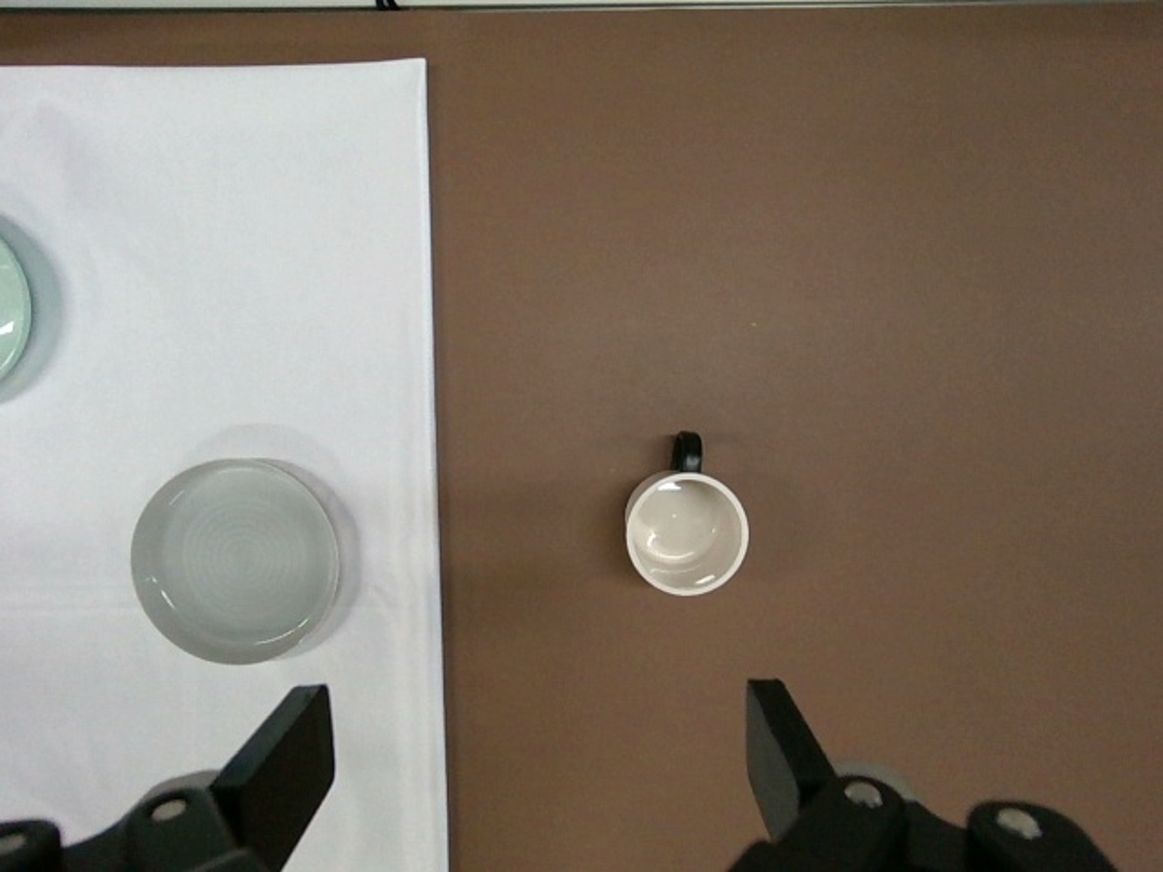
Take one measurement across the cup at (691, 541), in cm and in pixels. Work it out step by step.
Physical size ~ 10.1 cm
Opposite edges: (651, 476), (719, 586)
Size in pixels = sqrt((719 - 651)**2 + (586 - 476)**2) = 129 px
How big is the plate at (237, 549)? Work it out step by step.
Physical size ~ 18.8 cm
Opposite edges: (131, 562), (338, 562)
Size in pixels = 338 - 131 = 207 px
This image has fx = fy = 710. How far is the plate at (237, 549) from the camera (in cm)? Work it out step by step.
Depth = focal length * physical size / size in pixels = 710 * 18.8 / 207 = 64.5 cm
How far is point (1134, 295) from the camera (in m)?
0.614
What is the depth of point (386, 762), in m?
0.638
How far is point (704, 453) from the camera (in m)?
0.627
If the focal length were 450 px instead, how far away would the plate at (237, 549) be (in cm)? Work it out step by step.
Depth = focal length * physical size / size in pixels = 450 * 18.8 / 207 = 40.9 cm
